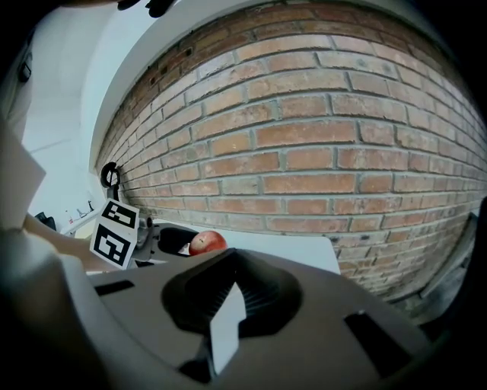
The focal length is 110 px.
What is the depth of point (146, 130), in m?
0.359
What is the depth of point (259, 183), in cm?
28.9
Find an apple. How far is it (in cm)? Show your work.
Pixel: (208, 241)
Edges: (189, 245), (224, 238)
Size in the image = √((224 − 189)² + (245 − 238)²) = 36 px
Actual size ≈ 6.8 cm
Distance = focal length × actual size ÷ size in the image = 110 × 6.8 ÷ 36 = 20.8 cm
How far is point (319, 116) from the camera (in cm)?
18.6
